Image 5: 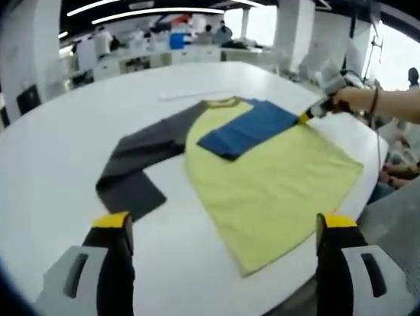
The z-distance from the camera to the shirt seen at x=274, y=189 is 24.6 cm.
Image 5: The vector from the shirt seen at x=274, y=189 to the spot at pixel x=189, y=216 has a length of 13.9 cm.
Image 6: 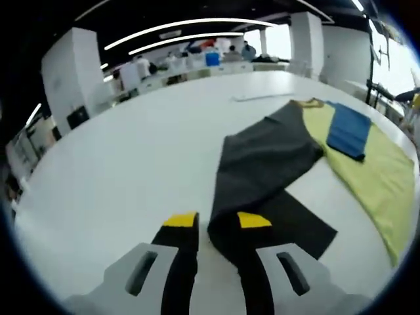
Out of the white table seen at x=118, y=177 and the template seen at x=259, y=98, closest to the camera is the white table.
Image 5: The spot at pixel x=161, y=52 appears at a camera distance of 186.6 cm.
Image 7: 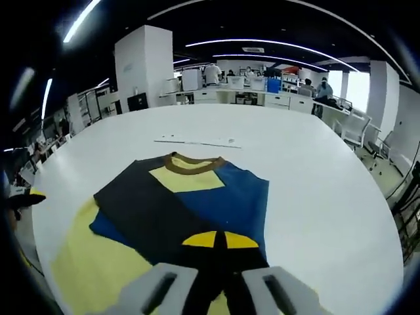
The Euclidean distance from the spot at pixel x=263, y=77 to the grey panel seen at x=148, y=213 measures 234.6 cm.
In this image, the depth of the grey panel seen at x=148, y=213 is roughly 19.1 cm.
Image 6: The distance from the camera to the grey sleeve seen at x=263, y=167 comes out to 16.3 cm.
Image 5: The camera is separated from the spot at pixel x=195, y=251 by 17.6 cm.
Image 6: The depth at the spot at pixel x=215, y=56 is 194.3 cm.
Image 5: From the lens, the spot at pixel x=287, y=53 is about 327.4 cm away.
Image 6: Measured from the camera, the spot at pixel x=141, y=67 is 312.2 cm away.
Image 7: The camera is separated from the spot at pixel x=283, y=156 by 31.6 cm.
